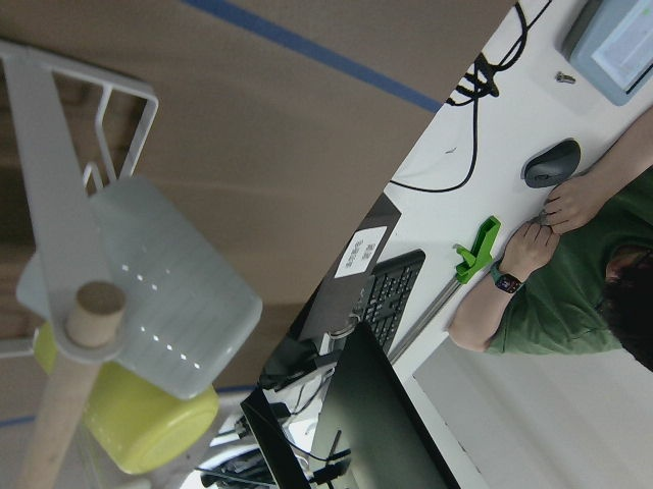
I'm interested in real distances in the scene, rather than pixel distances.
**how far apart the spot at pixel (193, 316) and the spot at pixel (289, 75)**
Around 19.0 cm, point to point.

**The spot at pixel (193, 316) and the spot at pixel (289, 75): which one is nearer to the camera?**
The spot at pixel (193, 316) is closest.

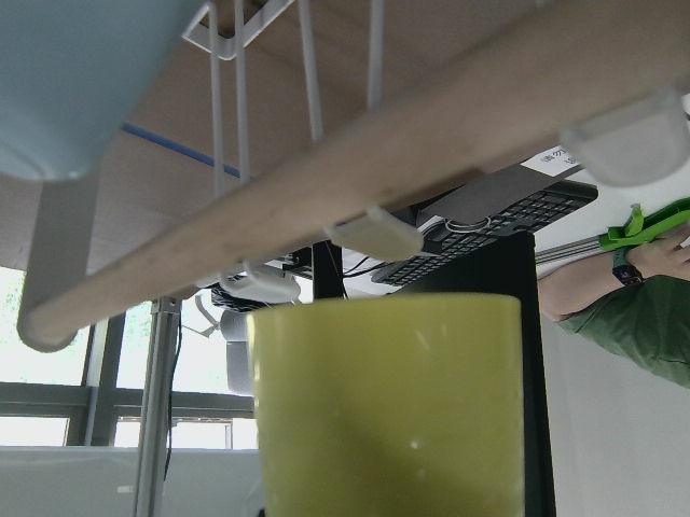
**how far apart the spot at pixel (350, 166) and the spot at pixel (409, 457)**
Around 6.8 cm, point to point.

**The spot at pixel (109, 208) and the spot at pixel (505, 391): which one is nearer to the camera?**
The spot at pixel (505, 391) is closest.

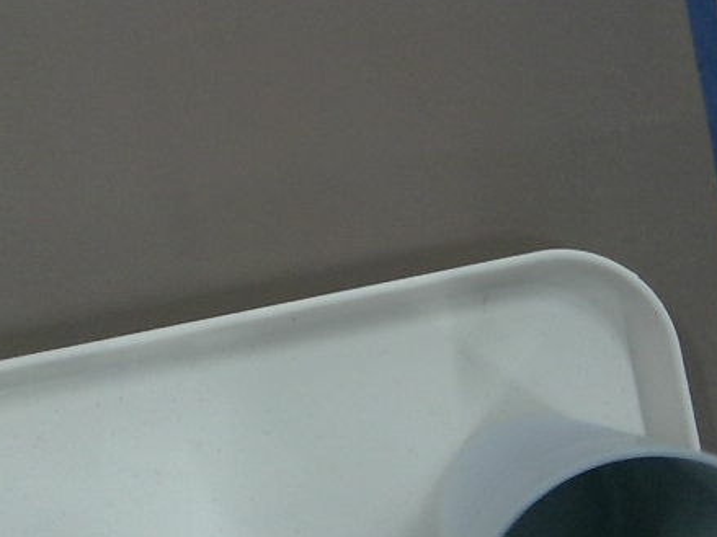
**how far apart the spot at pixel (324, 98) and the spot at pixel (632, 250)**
Around 10.5 cm, point to point.

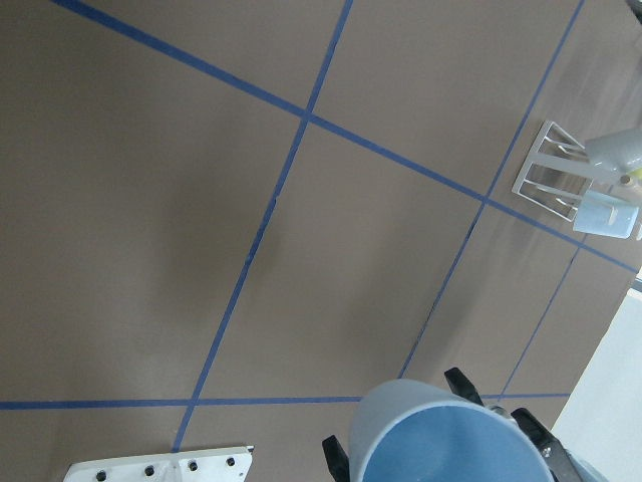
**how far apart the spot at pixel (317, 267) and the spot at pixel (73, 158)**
Around 33.0 cm, point to point.

